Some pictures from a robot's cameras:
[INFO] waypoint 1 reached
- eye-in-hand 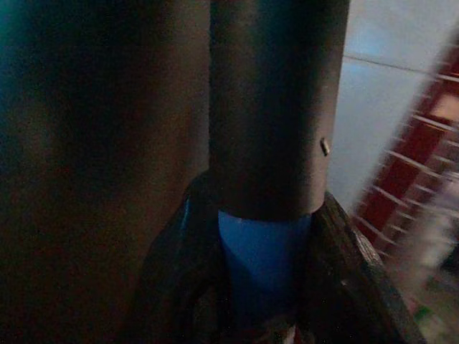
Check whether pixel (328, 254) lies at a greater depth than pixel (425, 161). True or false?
False.

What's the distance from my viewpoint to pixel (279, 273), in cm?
Approx. 6.3 centimeters.

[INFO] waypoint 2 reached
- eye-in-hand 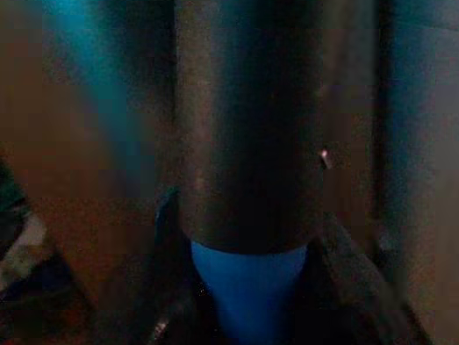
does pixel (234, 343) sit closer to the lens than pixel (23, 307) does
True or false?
True.

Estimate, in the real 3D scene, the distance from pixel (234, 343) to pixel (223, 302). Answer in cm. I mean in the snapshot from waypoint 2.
Approx. 1.0 centimeters.

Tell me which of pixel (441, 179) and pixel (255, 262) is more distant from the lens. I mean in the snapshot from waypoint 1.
Pixel (441, 179).

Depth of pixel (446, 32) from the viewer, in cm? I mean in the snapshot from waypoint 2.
Approx. 47.1 centimeters.

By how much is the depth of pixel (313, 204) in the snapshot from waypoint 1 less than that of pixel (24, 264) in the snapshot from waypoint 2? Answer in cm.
70.6 centimeters.

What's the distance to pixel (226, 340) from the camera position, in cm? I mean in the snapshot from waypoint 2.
Approx. 6.6 centimeters.

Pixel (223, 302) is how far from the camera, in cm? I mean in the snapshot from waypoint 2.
Approx. 6.1 centimeters.

